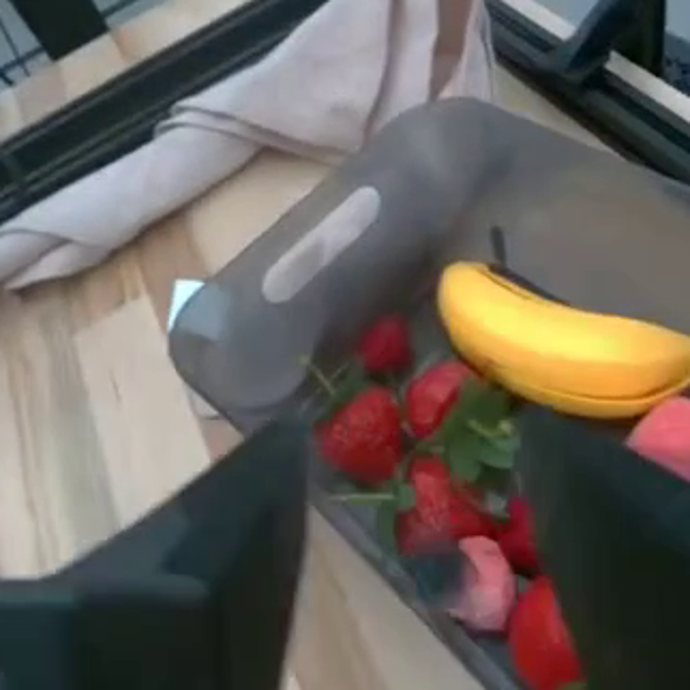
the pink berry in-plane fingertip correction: right 0.092 m, down 0.058 m
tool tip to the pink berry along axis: 0.096 m
